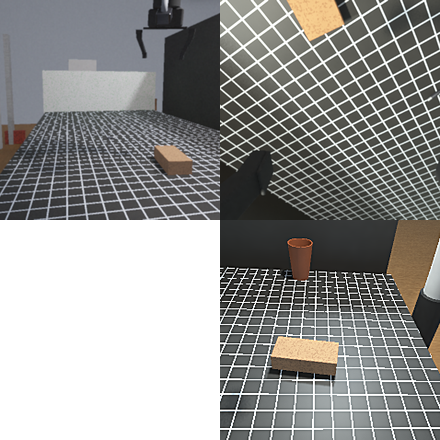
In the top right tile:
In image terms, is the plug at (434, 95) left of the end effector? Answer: No
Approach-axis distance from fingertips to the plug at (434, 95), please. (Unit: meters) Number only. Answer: 0.320
